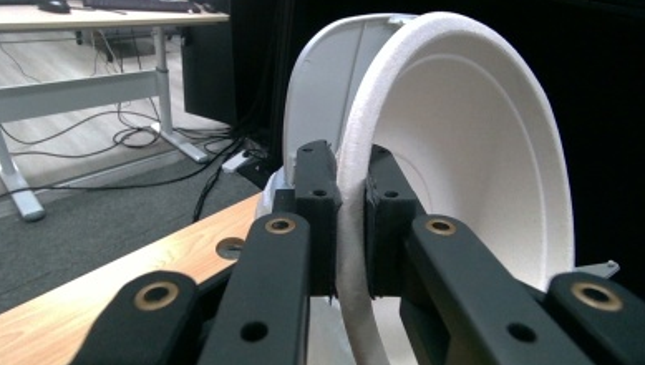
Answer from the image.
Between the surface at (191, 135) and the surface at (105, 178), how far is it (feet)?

2.0 feet.

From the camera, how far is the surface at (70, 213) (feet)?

4.8 feet.

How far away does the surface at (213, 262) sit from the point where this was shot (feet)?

1.7 feet.

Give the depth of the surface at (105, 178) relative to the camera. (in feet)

5.5 feet.

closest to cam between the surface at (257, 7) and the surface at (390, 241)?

The surface at (390, 241).

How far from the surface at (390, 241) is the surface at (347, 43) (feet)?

0.6 feet.

